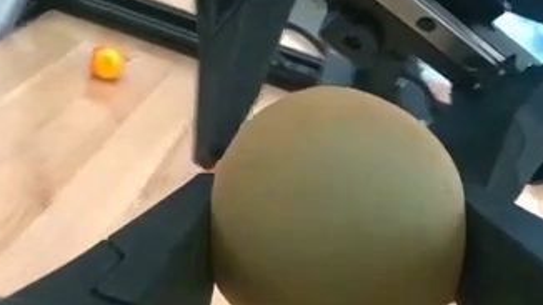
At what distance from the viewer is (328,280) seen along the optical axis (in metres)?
0.083

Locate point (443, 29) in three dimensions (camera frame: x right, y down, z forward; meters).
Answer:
(0.052, -0.037, 0.159)

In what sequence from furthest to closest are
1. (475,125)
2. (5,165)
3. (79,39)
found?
(79,39), (5,165), (475,125)

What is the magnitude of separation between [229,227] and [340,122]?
0.080ft

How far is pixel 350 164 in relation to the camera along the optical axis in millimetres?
84

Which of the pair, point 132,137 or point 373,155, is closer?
point 373,155

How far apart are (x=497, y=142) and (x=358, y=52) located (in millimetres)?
56

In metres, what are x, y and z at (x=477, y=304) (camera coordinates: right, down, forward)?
(0.033, 0.024, 0.089)

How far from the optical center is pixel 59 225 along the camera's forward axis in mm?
345

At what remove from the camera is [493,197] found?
9.3 cm

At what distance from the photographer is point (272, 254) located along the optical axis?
84 millimetres

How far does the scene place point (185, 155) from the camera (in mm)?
440

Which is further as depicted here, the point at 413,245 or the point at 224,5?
the point at 224,5

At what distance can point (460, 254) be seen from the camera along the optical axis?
0.295 feet

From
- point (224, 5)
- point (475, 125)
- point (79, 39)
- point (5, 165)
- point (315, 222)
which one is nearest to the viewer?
point (315, 222)

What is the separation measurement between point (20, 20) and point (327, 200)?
54.7cm

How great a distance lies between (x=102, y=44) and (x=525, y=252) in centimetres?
53.6

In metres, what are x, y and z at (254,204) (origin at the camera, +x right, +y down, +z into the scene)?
(-0.003, 0.008, 0.086)

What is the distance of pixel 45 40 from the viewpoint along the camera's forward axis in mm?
527

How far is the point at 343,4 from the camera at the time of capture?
0.545 ft

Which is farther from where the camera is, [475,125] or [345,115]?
[475,125]

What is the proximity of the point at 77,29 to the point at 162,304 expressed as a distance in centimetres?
54.9

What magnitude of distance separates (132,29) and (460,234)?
1.797 ft
